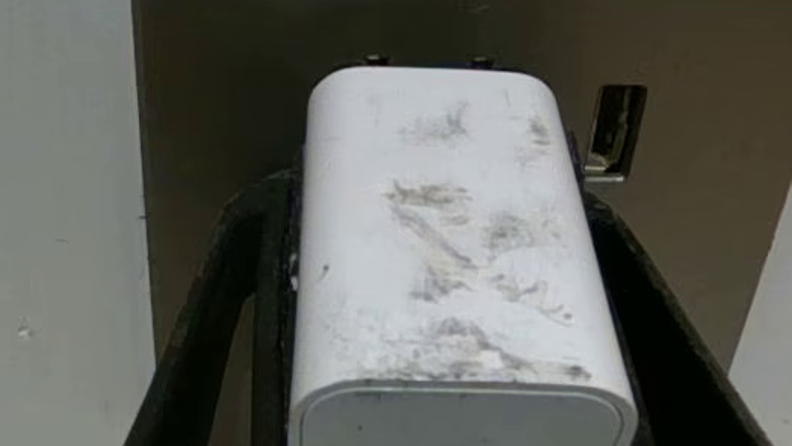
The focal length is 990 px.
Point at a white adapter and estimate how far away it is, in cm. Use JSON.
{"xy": [454, 336], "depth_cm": 8.7}
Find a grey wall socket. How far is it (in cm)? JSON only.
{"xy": [499, 2], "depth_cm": 12.1}
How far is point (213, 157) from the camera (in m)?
0.13
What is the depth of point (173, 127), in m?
0.13
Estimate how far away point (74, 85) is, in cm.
13.4
